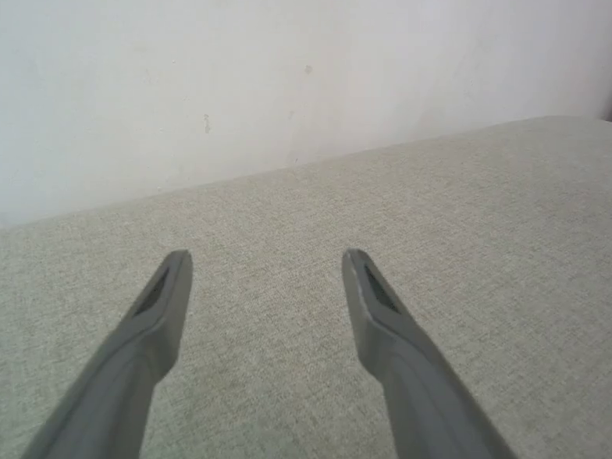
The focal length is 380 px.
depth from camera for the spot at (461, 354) roughly 6.0 inches
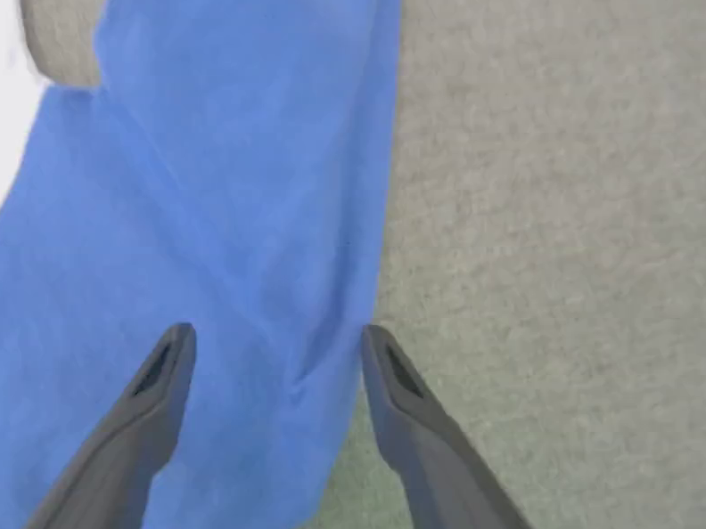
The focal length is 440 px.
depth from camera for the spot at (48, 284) roughly 4.3 inches
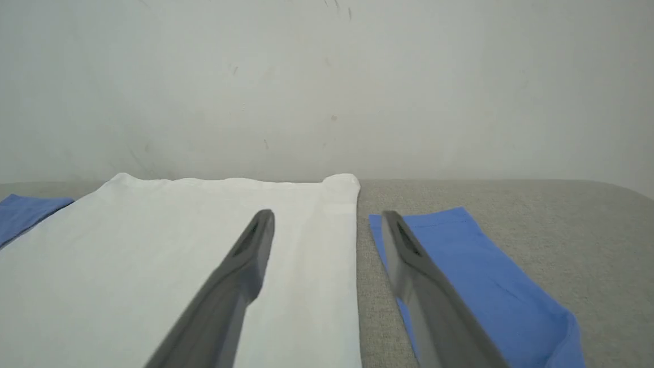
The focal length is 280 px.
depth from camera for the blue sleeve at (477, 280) roughly 8.5 inches
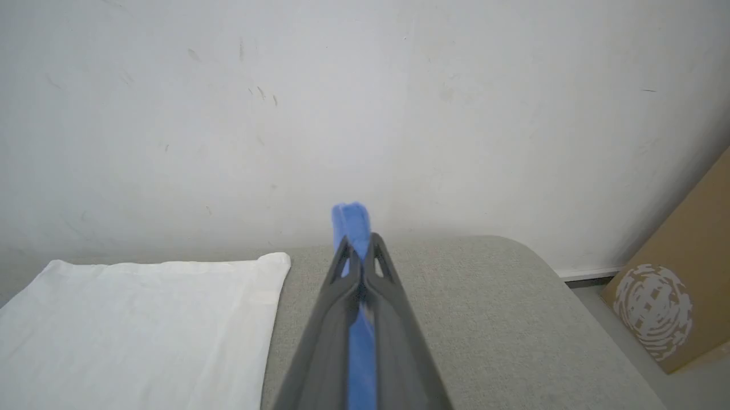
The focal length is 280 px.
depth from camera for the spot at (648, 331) roughly 26.1 inches
